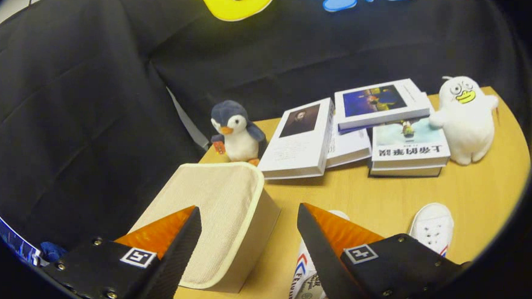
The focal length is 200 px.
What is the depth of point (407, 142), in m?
0.301
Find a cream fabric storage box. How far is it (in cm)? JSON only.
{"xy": [228, 204], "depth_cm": 28.2}
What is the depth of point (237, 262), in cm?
25.6
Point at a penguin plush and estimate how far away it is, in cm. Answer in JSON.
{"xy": [239, 138], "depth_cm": 55.8}
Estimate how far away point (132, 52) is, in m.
0.925
